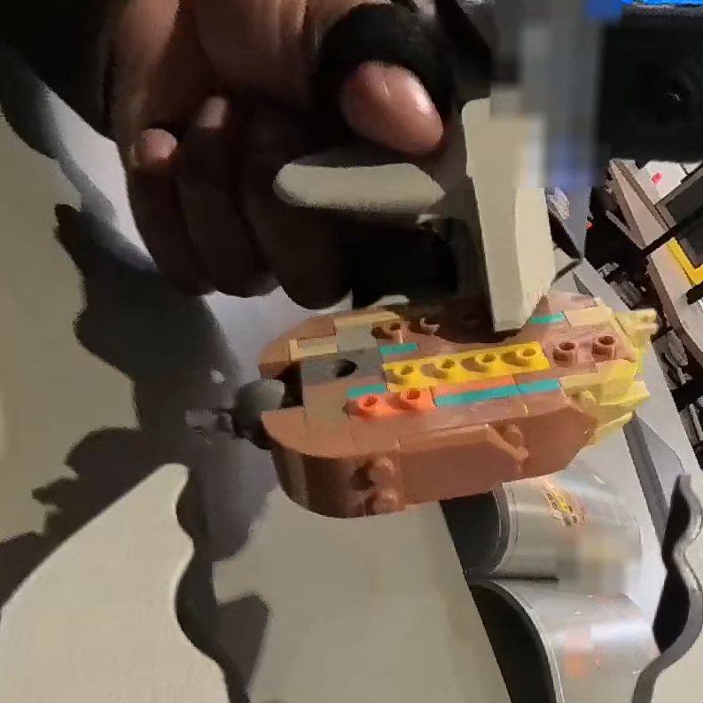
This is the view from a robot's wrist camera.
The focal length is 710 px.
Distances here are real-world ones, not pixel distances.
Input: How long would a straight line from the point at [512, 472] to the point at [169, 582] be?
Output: 66 millimetres or so.
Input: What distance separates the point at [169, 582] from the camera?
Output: I'd estimate 93 millimetres.
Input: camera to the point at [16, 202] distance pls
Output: Around 250 millimetres.
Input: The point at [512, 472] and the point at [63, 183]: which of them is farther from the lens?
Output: Farther: the point at [63, 183]
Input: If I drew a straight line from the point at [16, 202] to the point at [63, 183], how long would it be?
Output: It comes to 25 millimetres.
